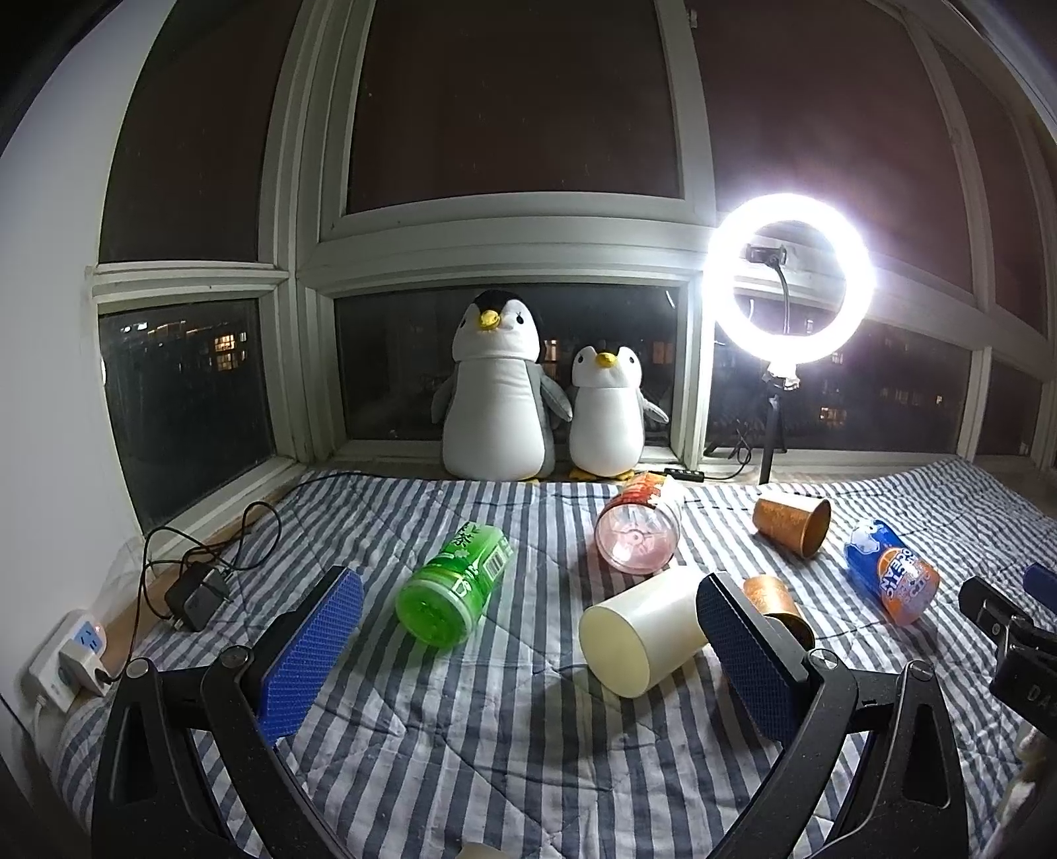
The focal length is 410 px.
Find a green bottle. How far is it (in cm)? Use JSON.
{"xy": [456, 582], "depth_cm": 30.1}
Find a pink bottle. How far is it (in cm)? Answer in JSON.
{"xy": [638, 532], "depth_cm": 38.5}
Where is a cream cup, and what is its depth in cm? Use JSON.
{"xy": [645, 632], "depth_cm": 23.5}
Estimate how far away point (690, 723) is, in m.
0.220
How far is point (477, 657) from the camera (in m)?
0.294
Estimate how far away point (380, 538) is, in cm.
45.7
